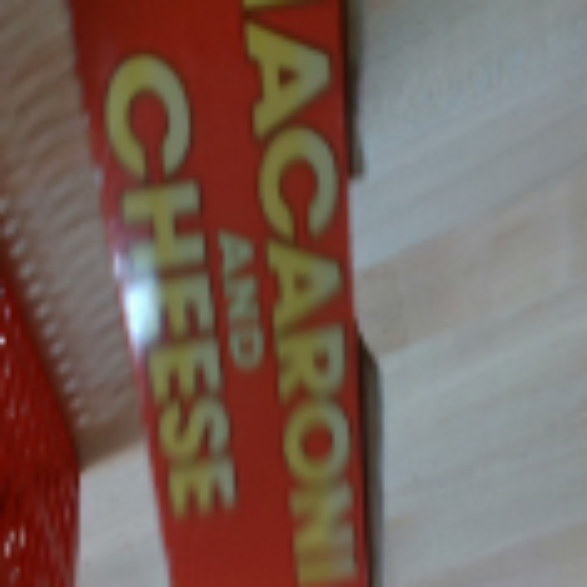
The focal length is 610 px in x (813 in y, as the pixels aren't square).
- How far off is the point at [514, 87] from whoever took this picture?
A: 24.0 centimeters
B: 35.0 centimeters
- A
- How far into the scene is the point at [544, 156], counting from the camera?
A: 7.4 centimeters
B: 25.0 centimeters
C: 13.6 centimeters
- B
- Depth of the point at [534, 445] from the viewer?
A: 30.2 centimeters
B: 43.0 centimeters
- A
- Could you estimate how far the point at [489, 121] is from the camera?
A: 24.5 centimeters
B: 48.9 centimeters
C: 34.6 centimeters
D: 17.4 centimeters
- A
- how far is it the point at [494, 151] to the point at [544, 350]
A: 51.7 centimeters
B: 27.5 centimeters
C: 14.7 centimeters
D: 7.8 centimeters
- D
